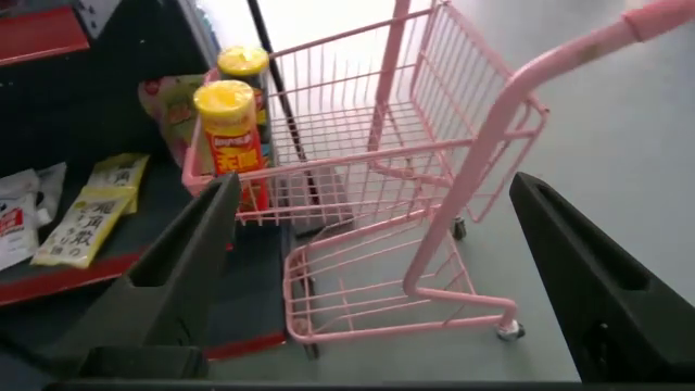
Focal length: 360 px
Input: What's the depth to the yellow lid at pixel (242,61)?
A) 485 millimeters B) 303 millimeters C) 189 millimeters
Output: A) 485 millimeters
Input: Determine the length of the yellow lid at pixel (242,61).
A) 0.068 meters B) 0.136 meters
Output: A) 0.068 meters
